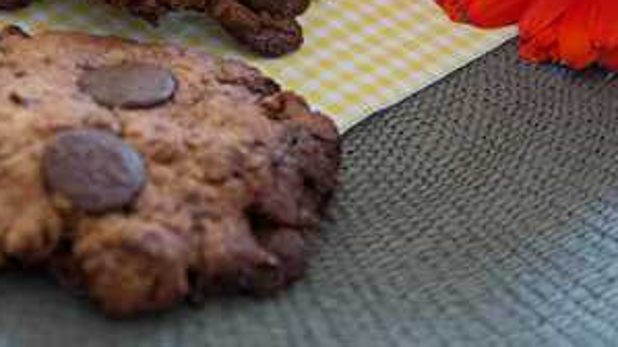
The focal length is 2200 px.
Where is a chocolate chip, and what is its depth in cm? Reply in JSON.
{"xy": [94, 170], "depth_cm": 37.3}
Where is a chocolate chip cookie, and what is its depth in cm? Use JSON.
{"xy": [112, 164], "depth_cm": 37.5}
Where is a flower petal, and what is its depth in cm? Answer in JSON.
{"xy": [577, 32], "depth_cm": 44.9}
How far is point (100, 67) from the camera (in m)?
0.401
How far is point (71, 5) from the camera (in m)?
0.434
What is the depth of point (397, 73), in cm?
44.3
